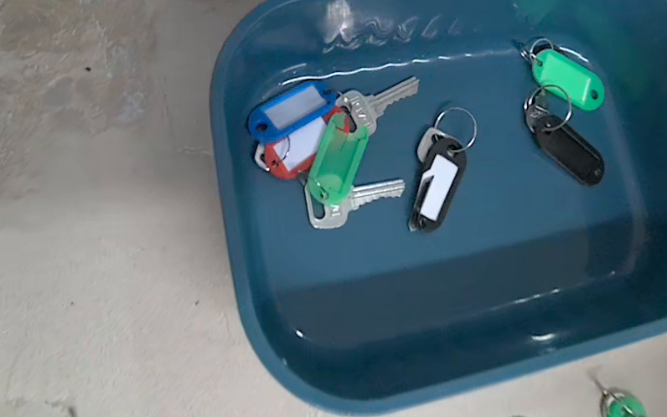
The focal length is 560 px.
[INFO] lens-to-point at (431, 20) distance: 0.280 m
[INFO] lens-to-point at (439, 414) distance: 0.284 m
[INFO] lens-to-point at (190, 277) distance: 0.275 m
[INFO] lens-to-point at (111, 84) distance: 0.282 m
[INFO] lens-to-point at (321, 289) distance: 0.281 m
